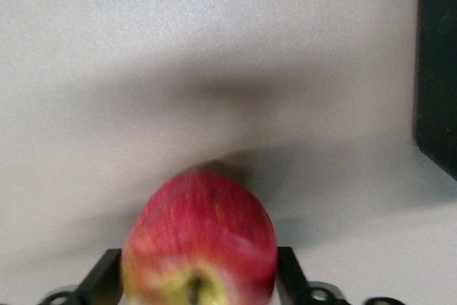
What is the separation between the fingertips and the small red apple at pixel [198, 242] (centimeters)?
The small red apple at pixel [198, 242] is 4.4 cm away.

